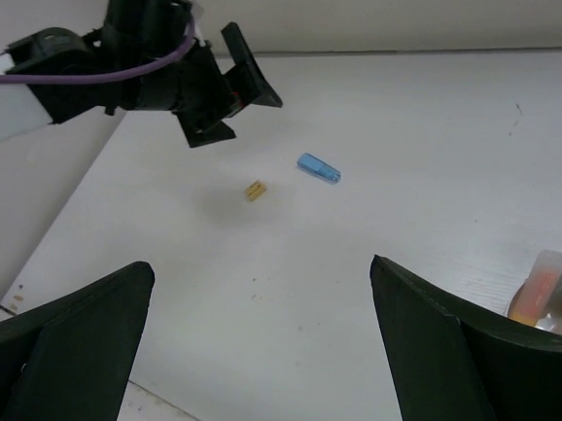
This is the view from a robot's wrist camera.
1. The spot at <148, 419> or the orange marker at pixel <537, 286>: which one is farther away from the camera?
the spot at <148, 419>
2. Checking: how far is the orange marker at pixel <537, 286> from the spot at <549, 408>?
37.8 cm
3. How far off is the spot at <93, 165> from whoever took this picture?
88.3 cm
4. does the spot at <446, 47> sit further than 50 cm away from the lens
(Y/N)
Y
